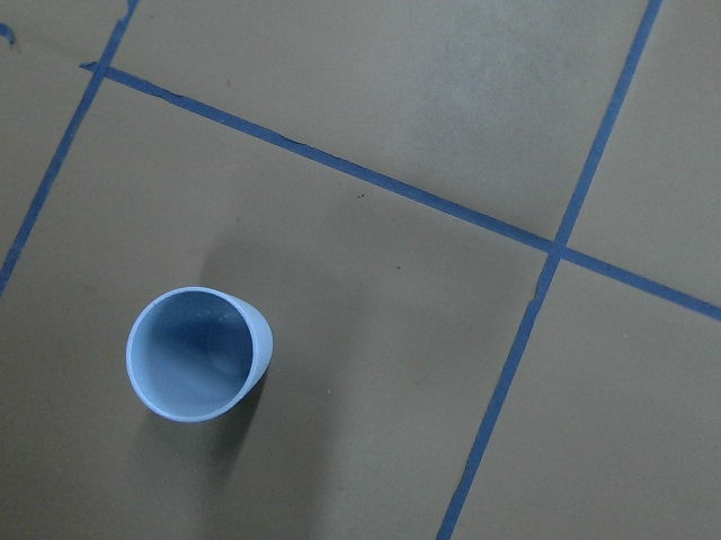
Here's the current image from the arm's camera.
the surface at (513, 509) distance from the surface at (24, 377)	395 mm
the surface at (24, 377) distance to camera	412 mm
camera-to-surface at (394, 113) distance	421 mm
depth of the surface at (54, 64)	432 mm
d(the surface at (536, 298), the surface at (394, 113))	186 mm
the surface at (607, 248) z-depth	408 mm
